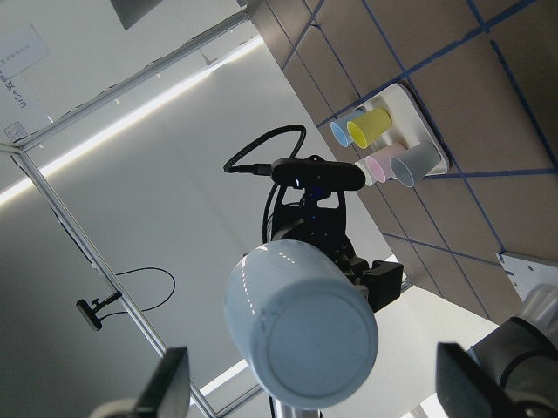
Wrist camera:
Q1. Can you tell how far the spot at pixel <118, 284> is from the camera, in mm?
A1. Looks like 1418 millimeters.

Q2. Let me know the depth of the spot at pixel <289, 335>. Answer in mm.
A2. Roughly 181 millimeters.

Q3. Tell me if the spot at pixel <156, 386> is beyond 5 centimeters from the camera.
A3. Yes

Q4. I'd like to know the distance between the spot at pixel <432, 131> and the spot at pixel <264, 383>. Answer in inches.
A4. Estimated: 29.9 inches.

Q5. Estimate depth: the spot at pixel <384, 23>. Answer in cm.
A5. Somewhere near 76.5 centimeters.

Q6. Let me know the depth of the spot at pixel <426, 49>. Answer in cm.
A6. Close to 70.0 centimeters.

